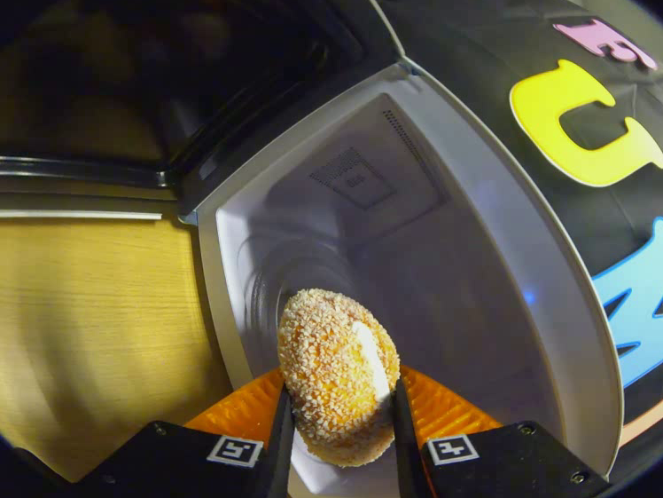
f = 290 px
Measured from the camera, the spot at pixel x=448, y=429 is 3 inches away.
The spot at pixel x=268, y=179 lies at roughly 8 inches from the camera.
The camera's distance to the spot at pixel x=225, y=452 comes out to 2 inches.
Ranking the spot at pixel x=316, y=110 and the spot at pixel x=178, y=219 by depth, the farther comes out as the spot at pixel x=178, y=219.
The straight-line distance between the spot at pixel x=178, y=219 and the spot at pixel x=509, y=87 is 25 inches.
From the viewpoint of this photo, the spot at pixel x=509, y=87 is 16 inches away.
Looking through the camera, the spot at pixel x=232, y=149 is about 7 inches away.
